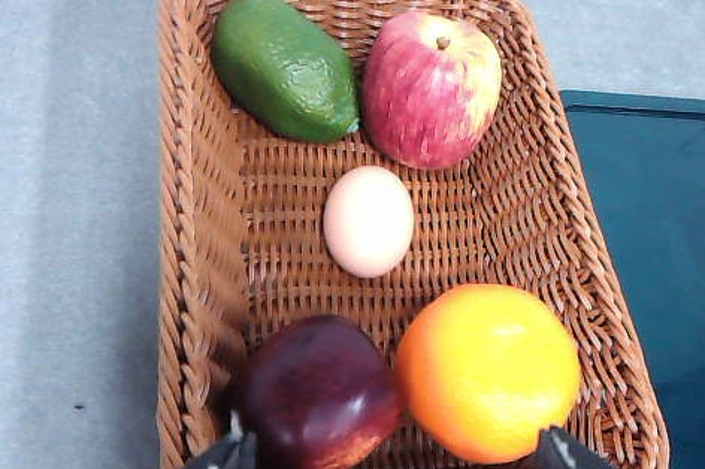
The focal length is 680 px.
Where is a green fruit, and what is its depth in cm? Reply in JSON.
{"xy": [283, 64], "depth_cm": 32.3}
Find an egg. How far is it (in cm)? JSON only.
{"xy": [368, 220], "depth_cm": 31.0}
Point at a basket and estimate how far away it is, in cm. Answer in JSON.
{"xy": [205, 302], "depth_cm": 26.8}
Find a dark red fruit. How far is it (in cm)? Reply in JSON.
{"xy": [314, 398], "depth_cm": 24.3}
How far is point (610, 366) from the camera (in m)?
0.297
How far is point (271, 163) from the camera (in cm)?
35.5
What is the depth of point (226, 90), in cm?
35.2
